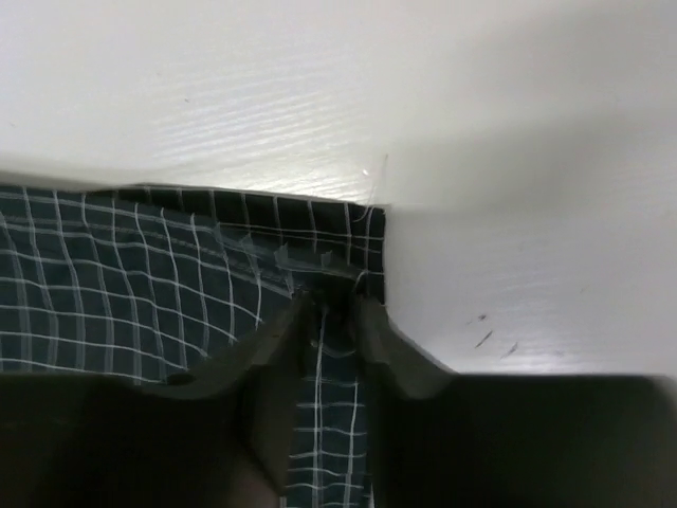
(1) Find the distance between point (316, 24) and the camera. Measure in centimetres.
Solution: Approximately 18.0 cm.
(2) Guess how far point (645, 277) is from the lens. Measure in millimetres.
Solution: I'd say 182 mm.
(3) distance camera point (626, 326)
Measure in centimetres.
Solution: Looks like 18.8 cm.
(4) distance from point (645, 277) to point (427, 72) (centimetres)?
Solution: It's about 13.2 cm.
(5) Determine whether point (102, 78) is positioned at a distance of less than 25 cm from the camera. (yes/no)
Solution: Yes.
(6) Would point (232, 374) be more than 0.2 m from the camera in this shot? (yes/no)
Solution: No.
